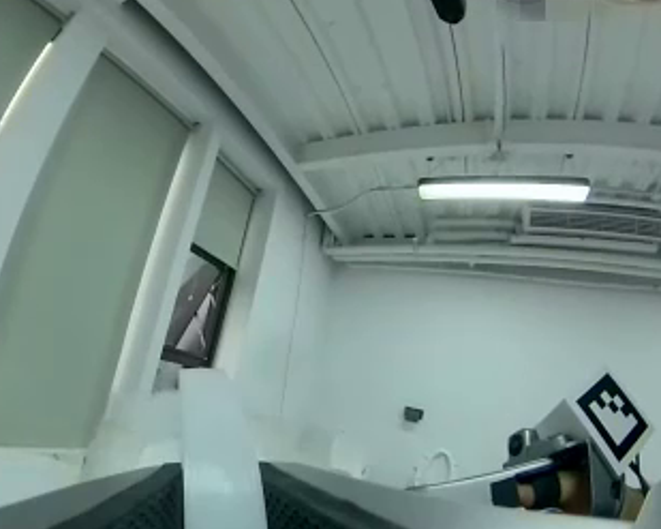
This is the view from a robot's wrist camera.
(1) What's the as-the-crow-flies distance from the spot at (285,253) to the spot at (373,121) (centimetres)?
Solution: That's roughly 123 centimetres.
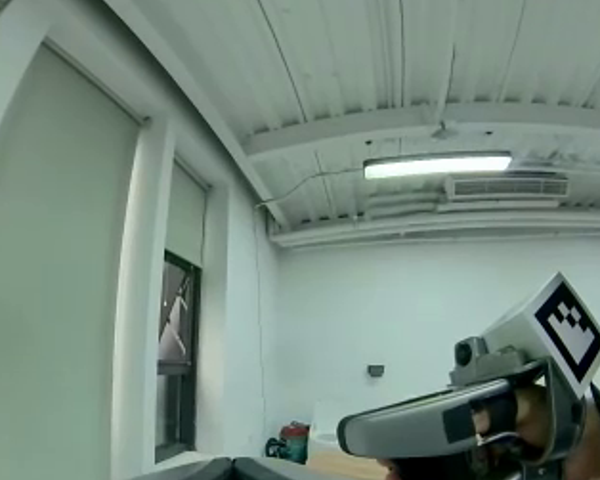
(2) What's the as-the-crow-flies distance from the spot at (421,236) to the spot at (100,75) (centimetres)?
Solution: That's roughly 331 centimetres.
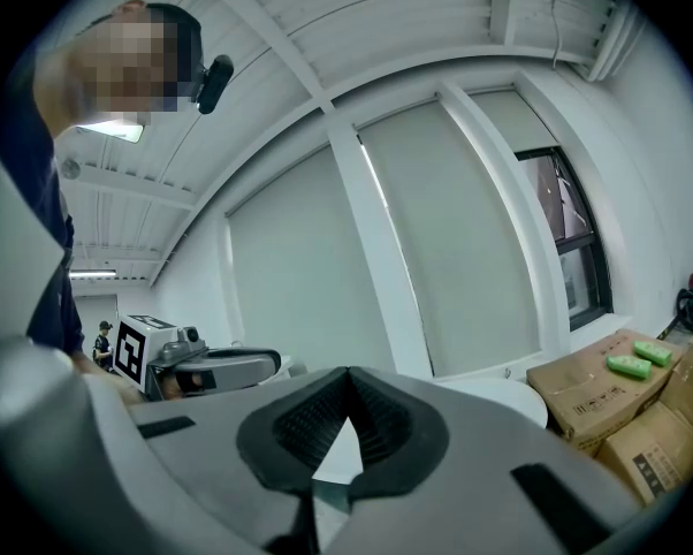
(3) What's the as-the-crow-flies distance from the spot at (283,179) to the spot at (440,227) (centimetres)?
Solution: That's roughly 143 centimetres.
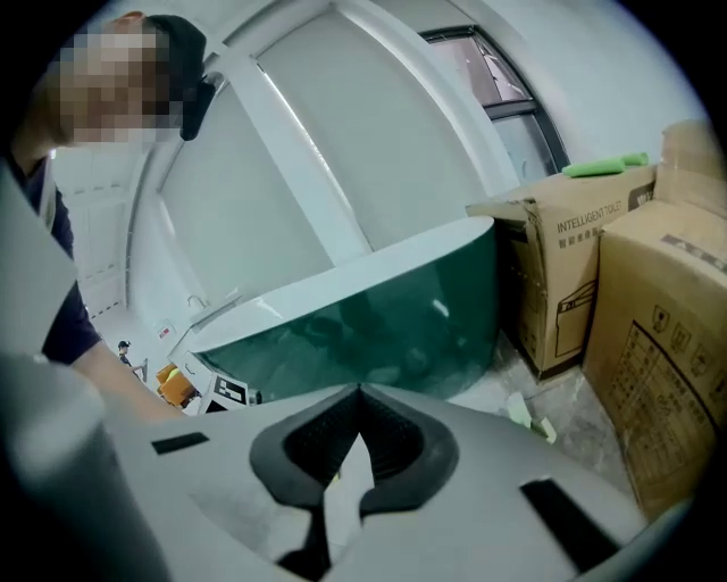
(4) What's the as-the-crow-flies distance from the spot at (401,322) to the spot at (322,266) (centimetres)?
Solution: That's roughly 88 centimetres.
